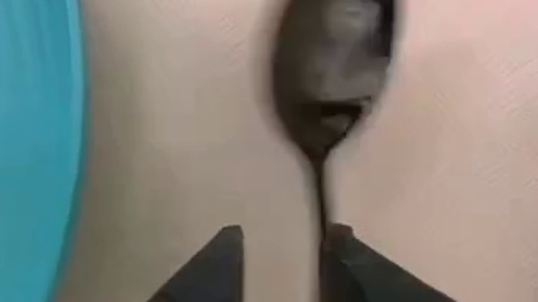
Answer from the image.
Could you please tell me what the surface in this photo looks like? A plain, pale pinkish-beige surface
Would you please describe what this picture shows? A blurry, shiny dark spoon lies on a pale surface, with the edge of a turquoise object at the left and two dark gripper fingertips at the bottom.
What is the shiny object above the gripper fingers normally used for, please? It is normally used for eating, stirring or serving food.
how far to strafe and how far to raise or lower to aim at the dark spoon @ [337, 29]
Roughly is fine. right: 12 mm, up: 44 mm
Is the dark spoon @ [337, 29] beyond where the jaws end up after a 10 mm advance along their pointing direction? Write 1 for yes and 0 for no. 1
